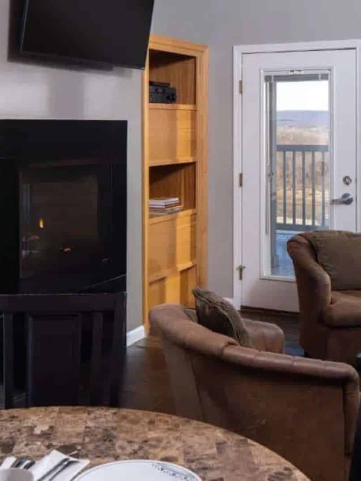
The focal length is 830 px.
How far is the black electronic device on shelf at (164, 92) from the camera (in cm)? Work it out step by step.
Edge pixels: (148, 92), (176, 92)
True size ≈ 19.4 cm
Apparent size = 176 - 148 = 28 px
Depth = focal length · true size / apparent size = 830 · 19.4 / 28 = 575.1 cm
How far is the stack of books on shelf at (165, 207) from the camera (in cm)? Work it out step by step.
Edge pixels: (148, 207), (182, 205)
True size ≈ 23.7 cm
Apparent size = √((182 - 148)² + (207 - 205)²) = 34 px
Depth = focal length · true size / apparent size = 830 · 23.7 / 34 = 578.6 cm
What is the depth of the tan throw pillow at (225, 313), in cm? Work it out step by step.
Edge pixels: (192, 290), (251, 346)
True size ≈ 30.3 cm
Apparent size = √((251 - 192)² + (346 - 290)²) = 81 px
Depth = focal length · true size / apparent size = 830 · 30.3 / 81 = 310.5 cm
